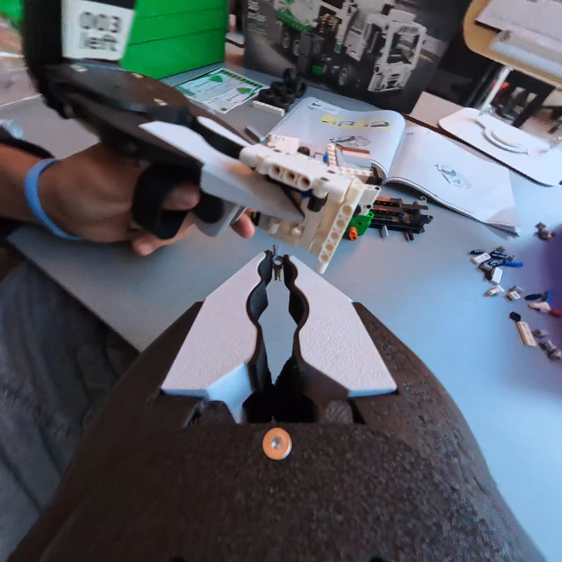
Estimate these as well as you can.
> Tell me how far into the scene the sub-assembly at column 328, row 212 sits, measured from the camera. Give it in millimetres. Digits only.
135
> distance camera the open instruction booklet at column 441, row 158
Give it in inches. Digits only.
14.8
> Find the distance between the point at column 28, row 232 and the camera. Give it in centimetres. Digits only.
22.7
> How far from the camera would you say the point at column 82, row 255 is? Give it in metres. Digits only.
0.219
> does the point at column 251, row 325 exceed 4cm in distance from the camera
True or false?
true
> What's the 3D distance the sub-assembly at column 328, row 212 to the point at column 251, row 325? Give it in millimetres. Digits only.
84
